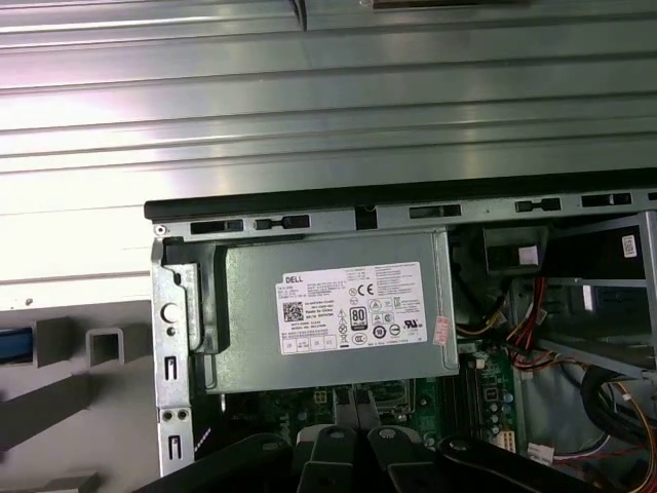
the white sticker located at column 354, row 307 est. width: 4.2 cm.
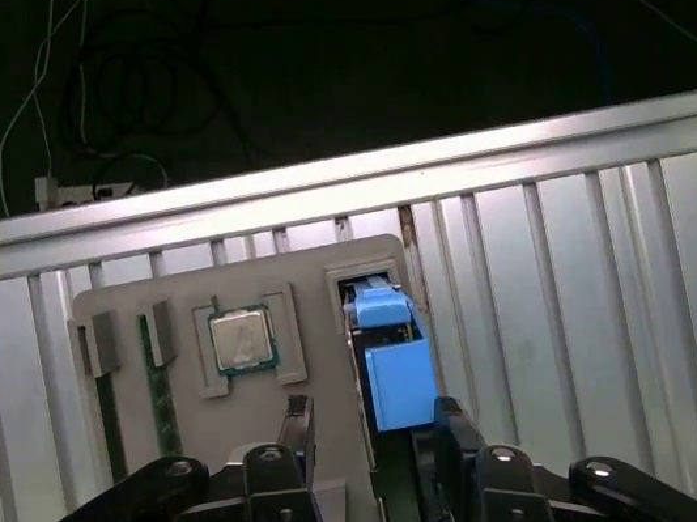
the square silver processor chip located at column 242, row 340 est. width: 3.3 cm.
